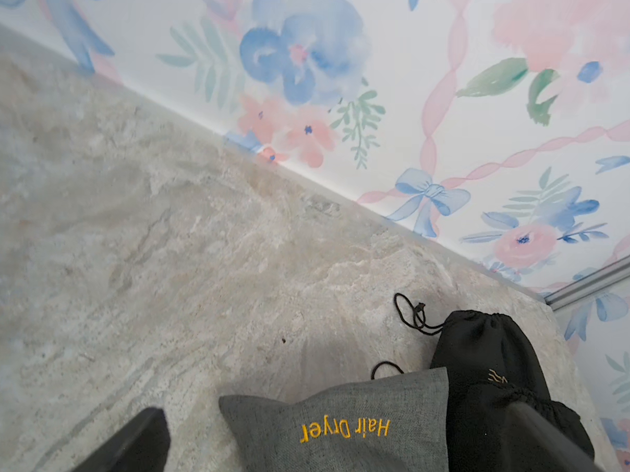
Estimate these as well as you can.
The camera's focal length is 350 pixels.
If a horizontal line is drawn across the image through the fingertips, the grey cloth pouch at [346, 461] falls below it.
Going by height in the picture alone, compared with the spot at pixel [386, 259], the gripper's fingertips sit lower.
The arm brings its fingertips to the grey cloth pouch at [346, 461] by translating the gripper 7 mm to the right, 173 mm down and 91 mm forward.
